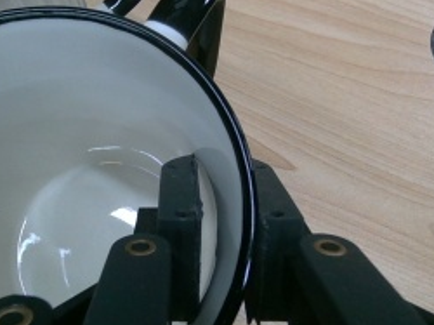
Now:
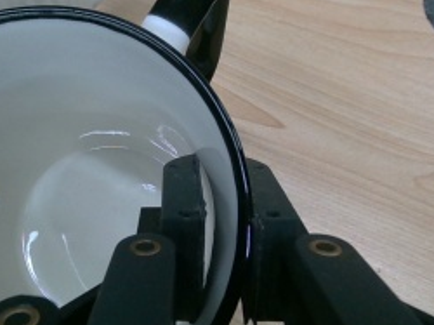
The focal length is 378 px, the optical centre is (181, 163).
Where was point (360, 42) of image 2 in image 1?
[370, 82]
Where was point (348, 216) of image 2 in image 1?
hidden
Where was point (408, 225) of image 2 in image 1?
[426, 275]
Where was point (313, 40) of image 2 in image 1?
[323, 79]
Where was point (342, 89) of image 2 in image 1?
[354, 130]
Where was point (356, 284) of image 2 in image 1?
on the gripper
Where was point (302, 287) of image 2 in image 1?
on the gripper
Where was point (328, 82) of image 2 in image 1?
[340, 123]
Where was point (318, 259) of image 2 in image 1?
on the gripper
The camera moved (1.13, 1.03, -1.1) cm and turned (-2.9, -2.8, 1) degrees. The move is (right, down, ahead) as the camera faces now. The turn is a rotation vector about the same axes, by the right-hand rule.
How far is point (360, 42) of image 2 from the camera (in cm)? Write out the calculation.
In image 1: (370, 82)
Lens distortion: small
Without the rotation = (370, 82) rotated by (2.9, 2.8, -1) degrees = (395, 56)
Parallax in x = 395 - 360 = 35 px
Pixels from centre = 395 - 181 = 214 px
Depth = (focal length * move right - pixels from centre * move ahead) / parallax = (378 * 1.13 - 214 * (-1.1)) / 35 = (427.14 - (-235.4)) / 35 = 662.54 / 35 = 18.9 cm
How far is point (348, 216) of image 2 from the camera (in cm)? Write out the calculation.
In image 1: hidden, so can't triangulate
Depth by eye ~ 16.7 cm
